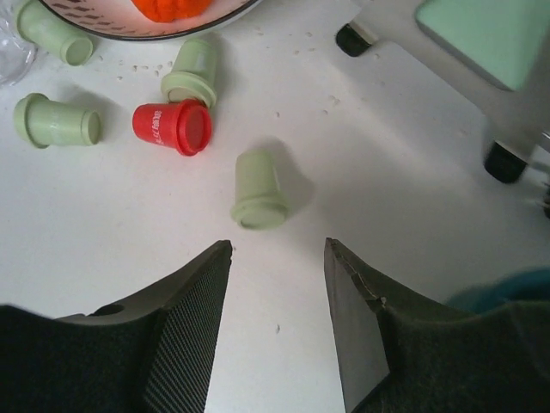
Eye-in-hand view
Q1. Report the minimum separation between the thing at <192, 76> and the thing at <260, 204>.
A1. About 4 cm.

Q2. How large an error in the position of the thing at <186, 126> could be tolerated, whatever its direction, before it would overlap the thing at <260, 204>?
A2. About 3 cm.

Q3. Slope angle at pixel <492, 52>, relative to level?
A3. About 71°.

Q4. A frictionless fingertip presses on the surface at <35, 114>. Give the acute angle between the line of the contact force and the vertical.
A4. About 27°.

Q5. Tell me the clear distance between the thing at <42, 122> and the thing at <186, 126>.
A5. About 3 cm.

